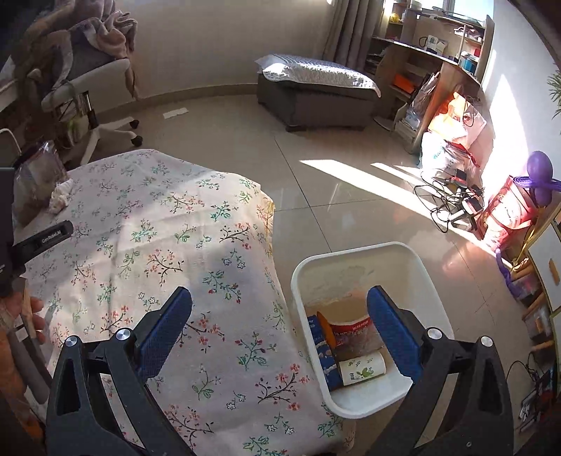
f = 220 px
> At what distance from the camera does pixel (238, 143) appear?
about 95.3 centimetres
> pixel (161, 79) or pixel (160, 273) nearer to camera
pixel (160, 273)
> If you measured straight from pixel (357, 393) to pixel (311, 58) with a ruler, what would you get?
about 183.3 centimetres
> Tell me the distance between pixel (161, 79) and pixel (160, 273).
about 172.0 centimetres
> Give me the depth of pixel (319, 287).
about 34.4 centimetres
